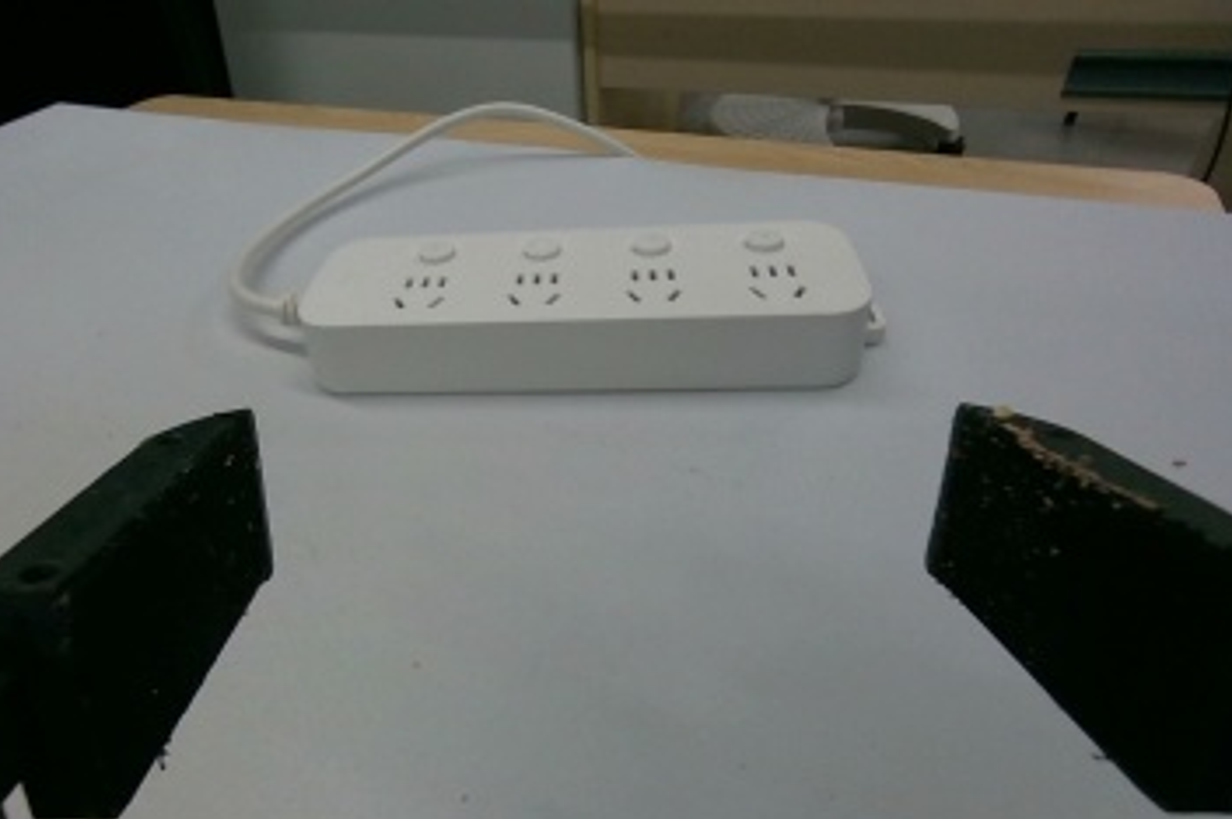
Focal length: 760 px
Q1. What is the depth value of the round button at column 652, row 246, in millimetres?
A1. Around 287 mm.

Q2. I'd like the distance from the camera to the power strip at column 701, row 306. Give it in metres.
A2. Around 0.257 m.

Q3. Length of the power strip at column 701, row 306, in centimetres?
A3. Around 20.0 cm.

